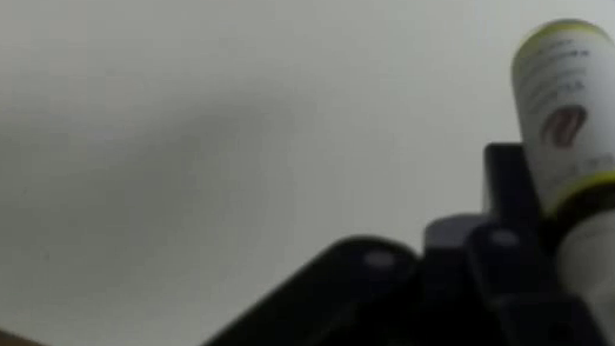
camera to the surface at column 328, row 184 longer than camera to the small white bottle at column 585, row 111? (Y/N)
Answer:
Y
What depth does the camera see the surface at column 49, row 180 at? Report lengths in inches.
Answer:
14.5 in
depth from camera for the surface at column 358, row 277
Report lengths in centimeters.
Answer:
11.7 cm
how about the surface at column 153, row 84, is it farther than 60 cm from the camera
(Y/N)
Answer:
N
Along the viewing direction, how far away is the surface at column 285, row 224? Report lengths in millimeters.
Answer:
364 mm
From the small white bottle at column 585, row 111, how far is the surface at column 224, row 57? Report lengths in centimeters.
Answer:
19.7 cm
